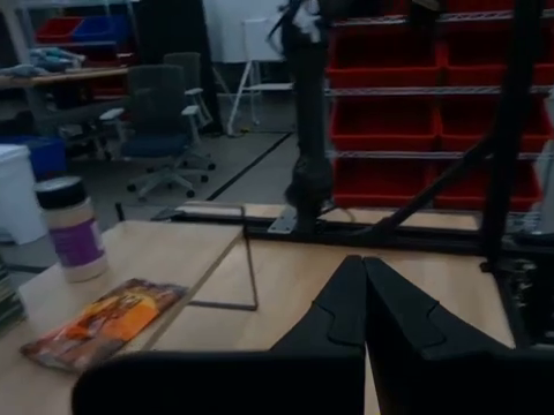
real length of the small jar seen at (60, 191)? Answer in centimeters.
11.6 cm
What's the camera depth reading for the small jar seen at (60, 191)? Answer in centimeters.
37.7 cm
